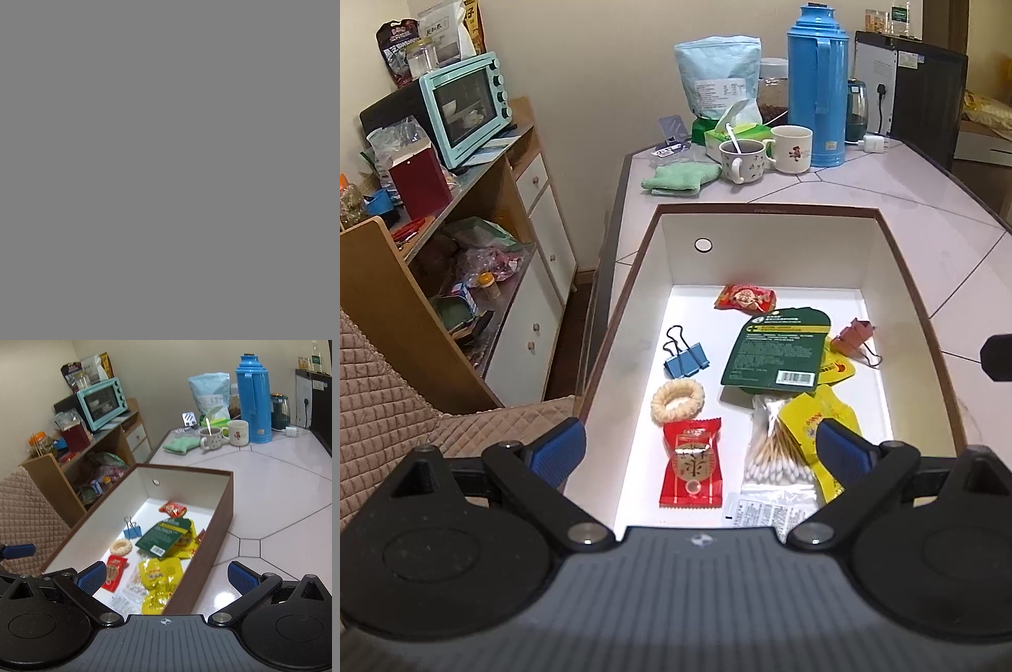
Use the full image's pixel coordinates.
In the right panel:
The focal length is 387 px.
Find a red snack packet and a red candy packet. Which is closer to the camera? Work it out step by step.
Red snack packet: pixel (745, 299), depth ≈ 43.5 cm
Red candy packet: pixel (691, 465), depth ≈ 30.3 cm
Comparison: 30.3 < 43.5
Closer: red candy packet
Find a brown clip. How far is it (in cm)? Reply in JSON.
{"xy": [856, 336], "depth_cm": 36.8}
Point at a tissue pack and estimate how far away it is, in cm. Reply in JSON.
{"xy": [741, 132], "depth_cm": 72.0}
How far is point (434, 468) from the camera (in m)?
0.072
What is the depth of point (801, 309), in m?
0.393
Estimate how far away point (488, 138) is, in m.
0.976
